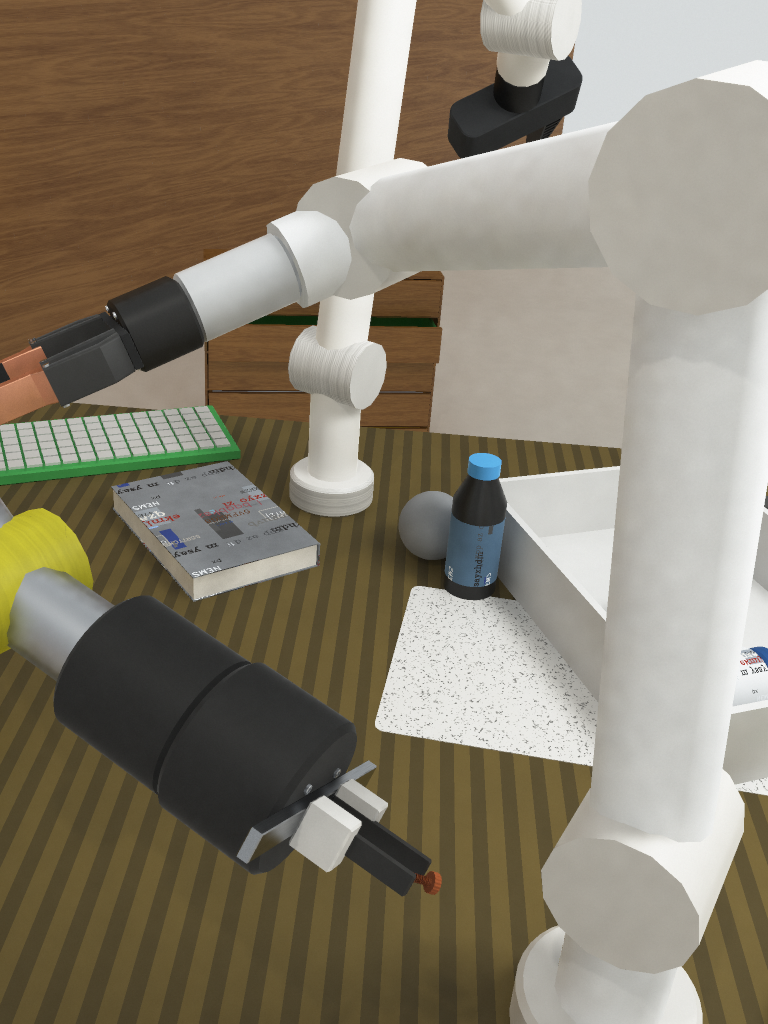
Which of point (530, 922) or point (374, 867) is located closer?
point (374, 867)

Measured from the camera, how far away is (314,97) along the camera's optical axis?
3.923 m

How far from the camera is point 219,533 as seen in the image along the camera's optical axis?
1059 mm

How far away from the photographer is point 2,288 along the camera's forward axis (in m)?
3.125

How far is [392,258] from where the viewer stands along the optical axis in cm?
68.7

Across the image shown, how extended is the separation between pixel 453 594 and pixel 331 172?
3.406m

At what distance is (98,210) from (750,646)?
280.8cm

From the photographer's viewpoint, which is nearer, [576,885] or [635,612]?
[635,612]

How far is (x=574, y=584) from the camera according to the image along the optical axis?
0.931 m

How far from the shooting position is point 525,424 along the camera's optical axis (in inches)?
128.03

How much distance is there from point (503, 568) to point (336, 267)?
0.422 m

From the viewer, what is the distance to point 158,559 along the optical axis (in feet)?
3.471

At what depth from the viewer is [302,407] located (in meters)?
2.846

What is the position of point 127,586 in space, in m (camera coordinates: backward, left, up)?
(-1.015, 0.239, -0.070)

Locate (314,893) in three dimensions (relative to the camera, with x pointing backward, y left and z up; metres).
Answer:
(-0.716, 0.046, -0.251)

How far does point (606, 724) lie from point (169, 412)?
2.971 ft

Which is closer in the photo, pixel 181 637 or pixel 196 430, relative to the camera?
pixel 181 637
